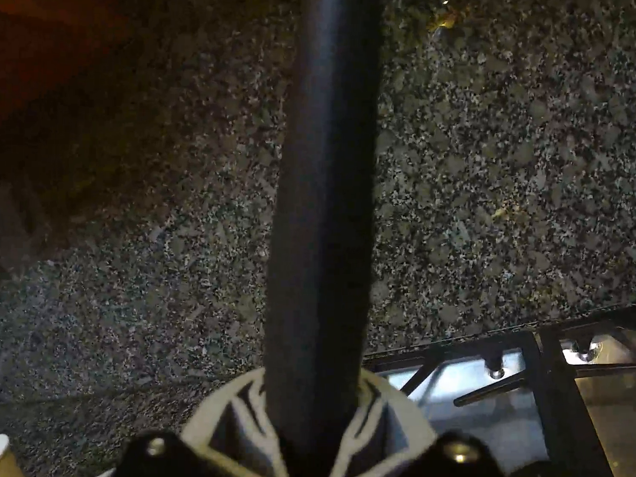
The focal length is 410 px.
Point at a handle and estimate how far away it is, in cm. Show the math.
Position in the image: (323, 222)
Edge pixels: (277, 194), (371, 200)
Size in the image = √((371 - 277)² + (200 - 194)²) = 94 px
Real size ≈ 1.8 cm
Depth = focal length × real size / size in the image = 410 × 1.8 / 94 = 7.9 cm
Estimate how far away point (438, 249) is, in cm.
44.7
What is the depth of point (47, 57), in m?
0.421
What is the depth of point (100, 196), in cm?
54.2
